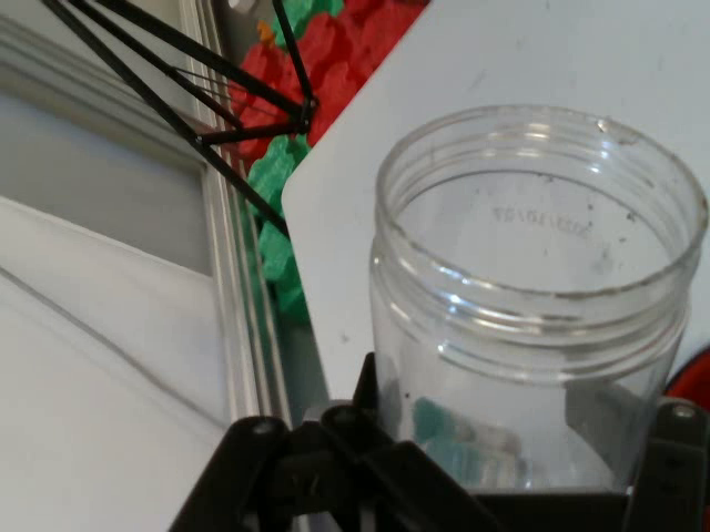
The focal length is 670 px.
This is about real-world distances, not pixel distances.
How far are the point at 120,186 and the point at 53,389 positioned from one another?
15.66 inches

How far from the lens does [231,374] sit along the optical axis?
849 mm

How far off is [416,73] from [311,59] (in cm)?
37.2

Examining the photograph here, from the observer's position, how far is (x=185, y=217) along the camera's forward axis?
1.08 m

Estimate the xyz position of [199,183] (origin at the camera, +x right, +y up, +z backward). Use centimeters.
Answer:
(-27.1, 14.5, -117.1)

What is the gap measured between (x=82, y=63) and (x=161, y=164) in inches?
7.56

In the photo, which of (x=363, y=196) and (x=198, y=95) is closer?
(x=363, y=196)

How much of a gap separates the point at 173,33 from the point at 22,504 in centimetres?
58.0

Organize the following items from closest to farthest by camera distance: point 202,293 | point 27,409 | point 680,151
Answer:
1. point 680,151
2. point 27,409
3. point 202,293

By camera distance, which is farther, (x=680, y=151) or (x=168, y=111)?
(x=168, y=111)

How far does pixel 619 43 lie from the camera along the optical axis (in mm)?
551

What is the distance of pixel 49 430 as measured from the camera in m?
0.68

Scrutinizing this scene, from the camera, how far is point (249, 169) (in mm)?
1146

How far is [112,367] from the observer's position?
782 mm

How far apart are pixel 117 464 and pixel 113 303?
0.22 metres

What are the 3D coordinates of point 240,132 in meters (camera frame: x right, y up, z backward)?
(-0.154, 0.180, -0.904)

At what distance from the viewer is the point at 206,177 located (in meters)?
1.16

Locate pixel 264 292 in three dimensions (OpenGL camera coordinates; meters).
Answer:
(-0.129, -0.037, -0.955)

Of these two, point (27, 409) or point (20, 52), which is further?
point (20, 52)

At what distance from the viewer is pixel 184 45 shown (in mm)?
883

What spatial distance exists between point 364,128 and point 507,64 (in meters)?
0.21

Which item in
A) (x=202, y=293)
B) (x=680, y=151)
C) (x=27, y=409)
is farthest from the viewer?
(x=202, y=293)

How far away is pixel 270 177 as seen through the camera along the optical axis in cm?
105.2
